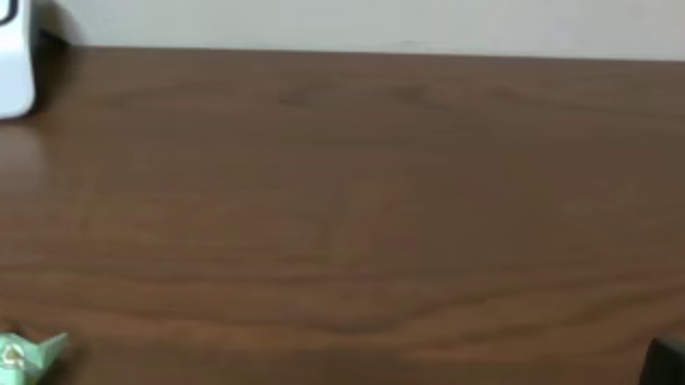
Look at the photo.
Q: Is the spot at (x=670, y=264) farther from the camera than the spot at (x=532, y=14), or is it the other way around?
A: The spot at (x=532, y=14).
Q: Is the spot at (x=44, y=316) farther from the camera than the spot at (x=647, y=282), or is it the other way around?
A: The spot at (x=647, y=282).
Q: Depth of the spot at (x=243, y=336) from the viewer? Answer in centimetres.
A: 32.2 cm.
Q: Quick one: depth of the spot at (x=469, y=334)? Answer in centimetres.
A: 33.5 cm.
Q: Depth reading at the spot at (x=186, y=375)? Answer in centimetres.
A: 30.1 cm.
